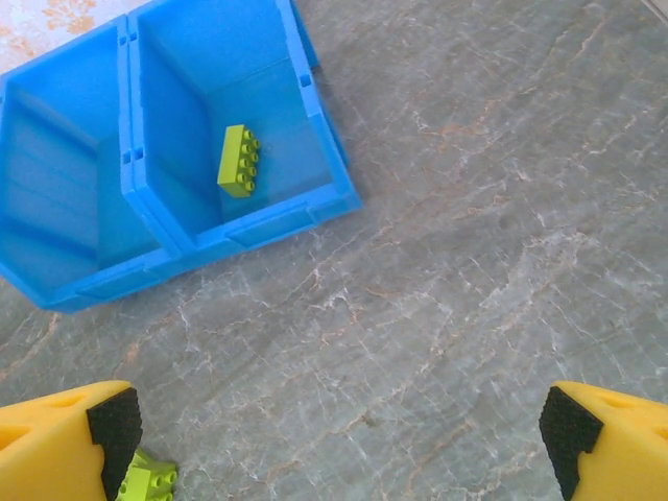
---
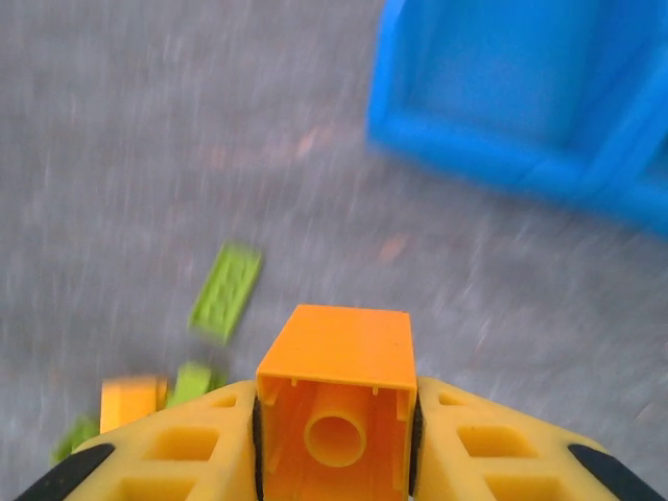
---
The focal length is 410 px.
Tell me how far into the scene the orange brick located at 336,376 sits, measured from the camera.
0.077 m.
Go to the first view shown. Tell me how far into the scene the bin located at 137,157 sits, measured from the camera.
0.316 m.
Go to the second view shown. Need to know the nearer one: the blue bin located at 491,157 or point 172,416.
Point 172,416.
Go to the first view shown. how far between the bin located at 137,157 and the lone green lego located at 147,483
0.251 m.
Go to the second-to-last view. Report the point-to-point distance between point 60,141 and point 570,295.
0.522 m.
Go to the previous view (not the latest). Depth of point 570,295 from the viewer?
0.300 m.
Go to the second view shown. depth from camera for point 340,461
0.082 m.
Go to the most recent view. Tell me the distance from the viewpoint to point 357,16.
0.368 m.
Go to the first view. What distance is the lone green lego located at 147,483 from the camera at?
0.308 m.
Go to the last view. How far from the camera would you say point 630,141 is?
0.220 m.
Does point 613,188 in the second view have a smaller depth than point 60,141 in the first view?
Yep.
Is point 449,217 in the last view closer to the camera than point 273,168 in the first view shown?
Yep.
